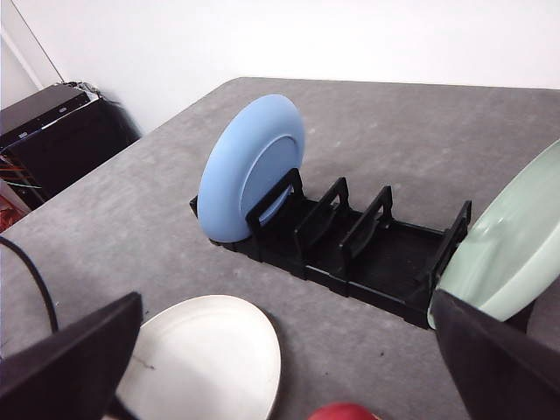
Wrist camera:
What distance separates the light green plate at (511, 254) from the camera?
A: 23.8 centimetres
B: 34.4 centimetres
B: 34.4 centimetres
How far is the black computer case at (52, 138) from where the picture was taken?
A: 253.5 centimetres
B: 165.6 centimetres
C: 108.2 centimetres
B: 165.6 centimetres
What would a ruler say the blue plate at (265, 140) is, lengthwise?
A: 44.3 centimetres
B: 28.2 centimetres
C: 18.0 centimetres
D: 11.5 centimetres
C: 18.0 centimetres
